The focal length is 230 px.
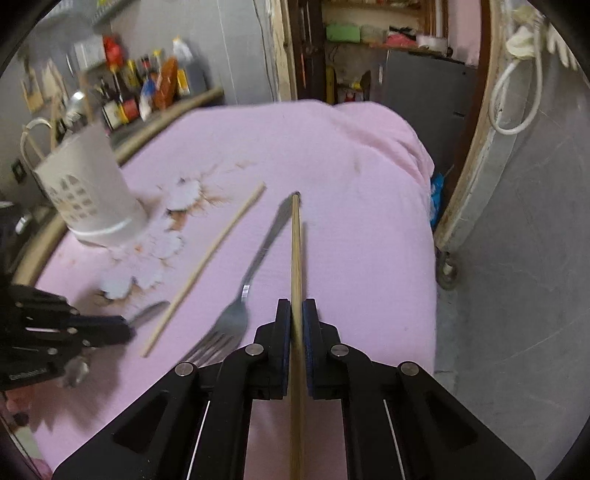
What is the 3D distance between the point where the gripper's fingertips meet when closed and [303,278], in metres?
0.029

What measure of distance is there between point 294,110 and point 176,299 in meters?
0.342

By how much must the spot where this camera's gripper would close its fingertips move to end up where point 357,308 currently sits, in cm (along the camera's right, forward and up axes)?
(4.0, 0.5, -0.2)

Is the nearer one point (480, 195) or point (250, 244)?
point (250, 244)

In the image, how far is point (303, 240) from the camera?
175mm

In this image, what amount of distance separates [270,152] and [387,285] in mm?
210

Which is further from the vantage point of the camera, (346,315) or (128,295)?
(128,295)

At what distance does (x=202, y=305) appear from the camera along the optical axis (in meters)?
0.151

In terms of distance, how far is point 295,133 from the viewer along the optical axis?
0.286m

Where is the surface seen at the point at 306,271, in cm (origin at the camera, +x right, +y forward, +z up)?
(0.9, 15.7, -1.8)

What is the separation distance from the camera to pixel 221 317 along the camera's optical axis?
0.466 ft

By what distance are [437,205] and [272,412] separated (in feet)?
3.735

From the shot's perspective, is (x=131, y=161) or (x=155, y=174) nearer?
(x=155, y=174)

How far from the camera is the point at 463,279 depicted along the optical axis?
79.8cm

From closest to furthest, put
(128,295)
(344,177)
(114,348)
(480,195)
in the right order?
(114,348) < (128,295) < (344,177) < (480,195)

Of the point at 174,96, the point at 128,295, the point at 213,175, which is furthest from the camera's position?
the point at 174,96

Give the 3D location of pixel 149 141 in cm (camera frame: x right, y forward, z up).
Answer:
(-35.4, 43.4, 25.8)

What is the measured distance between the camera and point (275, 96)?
0.651 m

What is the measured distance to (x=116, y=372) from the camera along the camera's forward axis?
11.6cm

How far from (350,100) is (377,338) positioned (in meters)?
1.690

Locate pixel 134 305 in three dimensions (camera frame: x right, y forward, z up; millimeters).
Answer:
(-135, 153, -50)

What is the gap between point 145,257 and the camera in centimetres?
18.2

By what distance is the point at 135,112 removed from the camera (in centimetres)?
57.3

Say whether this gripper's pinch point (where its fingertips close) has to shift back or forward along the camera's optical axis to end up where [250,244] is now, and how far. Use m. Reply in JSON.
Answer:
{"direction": "forward", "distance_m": 0.051}

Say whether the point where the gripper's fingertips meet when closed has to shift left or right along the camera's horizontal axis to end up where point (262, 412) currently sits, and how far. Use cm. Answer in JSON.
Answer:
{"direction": "left", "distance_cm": 1.8}

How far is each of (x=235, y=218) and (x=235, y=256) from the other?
4.2 centimetres

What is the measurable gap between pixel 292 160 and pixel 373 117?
15.2 cm
